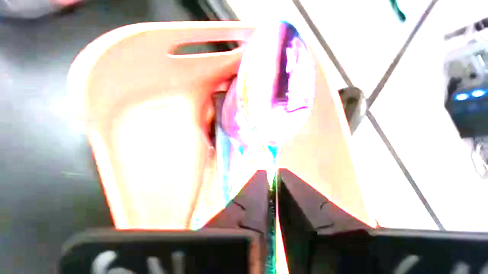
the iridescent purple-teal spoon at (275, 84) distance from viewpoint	95 millimeters.
